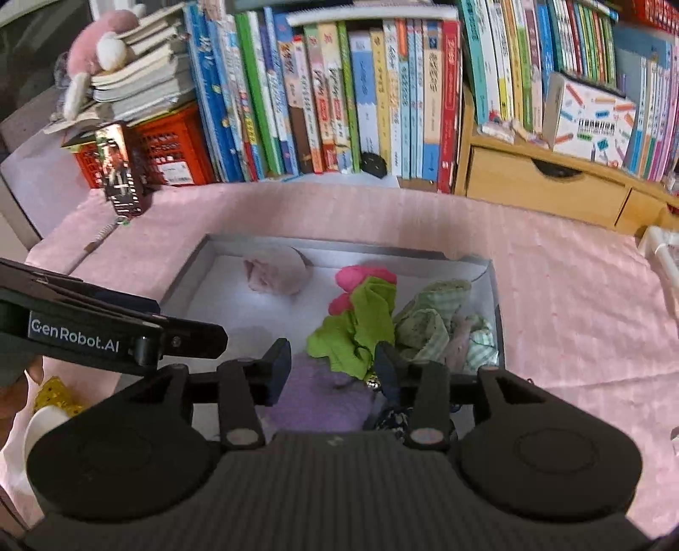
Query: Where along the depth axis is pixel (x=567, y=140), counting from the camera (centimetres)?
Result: 28.4 cm
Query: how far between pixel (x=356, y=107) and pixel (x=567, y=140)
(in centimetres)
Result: 28.5 cm
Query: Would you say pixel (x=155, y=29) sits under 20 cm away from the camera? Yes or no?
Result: No
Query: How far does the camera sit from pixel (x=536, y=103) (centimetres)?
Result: 31.3 cm
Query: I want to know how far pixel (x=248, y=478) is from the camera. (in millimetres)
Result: 44 mm
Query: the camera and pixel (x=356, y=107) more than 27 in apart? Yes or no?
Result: No
